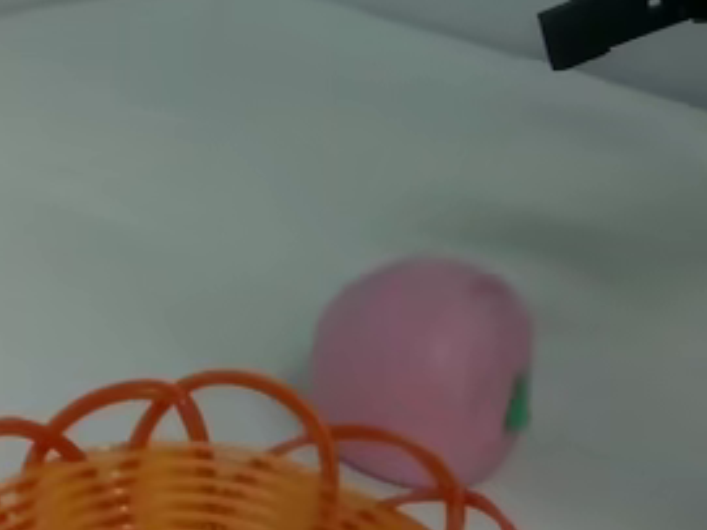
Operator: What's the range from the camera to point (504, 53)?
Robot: 886 mm
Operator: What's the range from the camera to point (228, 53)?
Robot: 765 mm
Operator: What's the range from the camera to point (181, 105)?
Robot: 672 mm
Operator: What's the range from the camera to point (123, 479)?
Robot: 319 mm
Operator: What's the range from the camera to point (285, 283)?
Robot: 514 mm
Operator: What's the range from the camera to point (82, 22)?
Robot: 761 mm
